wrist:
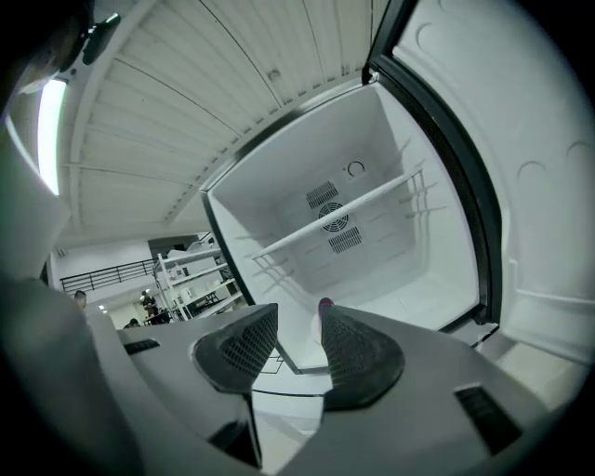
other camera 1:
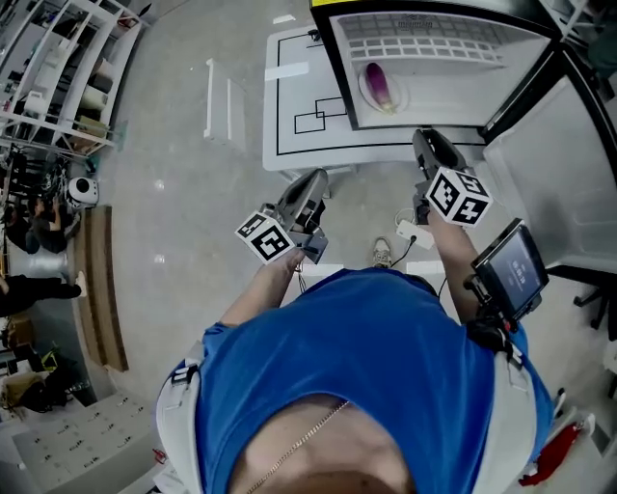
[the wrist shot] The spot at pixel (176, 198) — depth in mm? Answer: Around 2145 mm
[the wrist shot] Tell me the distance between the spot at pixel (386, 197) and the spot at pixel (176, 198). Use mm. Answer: Around 3260 mm
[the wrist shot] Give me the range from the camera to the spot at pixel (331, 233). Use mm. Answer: Around 388 mm
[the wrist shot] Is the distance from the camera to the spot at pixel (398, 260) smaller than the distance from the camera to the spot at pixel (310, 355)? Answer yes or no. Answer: No
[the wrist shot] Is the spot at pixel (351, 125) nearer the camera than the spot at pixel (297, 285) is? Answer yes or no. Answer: Yes
